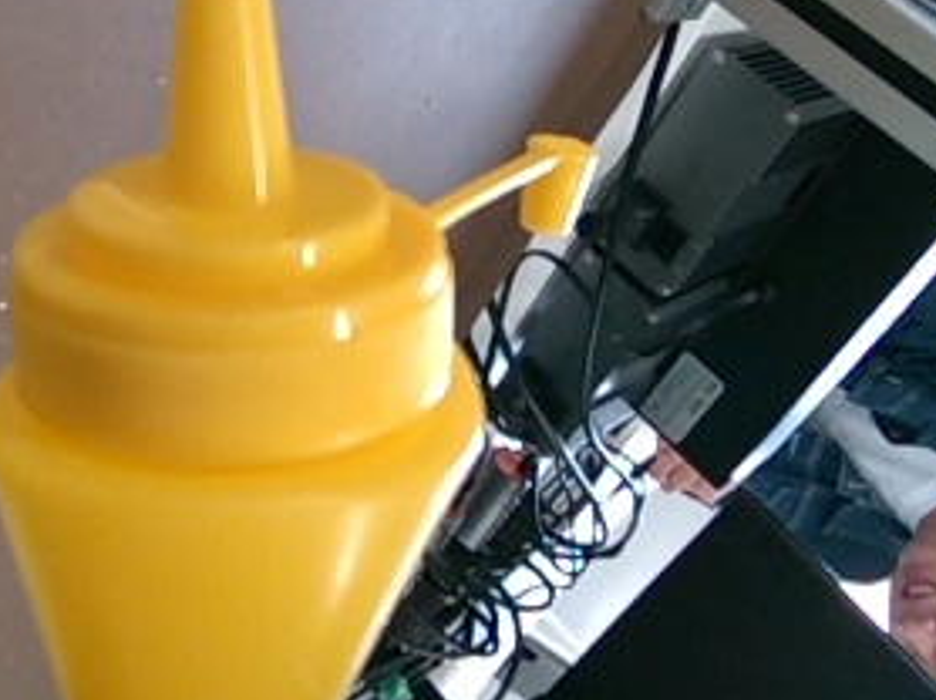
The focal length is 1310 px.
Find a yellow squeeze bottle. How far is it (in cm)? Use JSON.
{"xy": [227, 425], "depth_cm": 9.6}
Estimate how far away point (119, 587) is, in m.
0.10
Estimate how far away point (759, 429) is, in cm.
74.0
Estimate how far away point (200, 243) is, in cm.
9.9
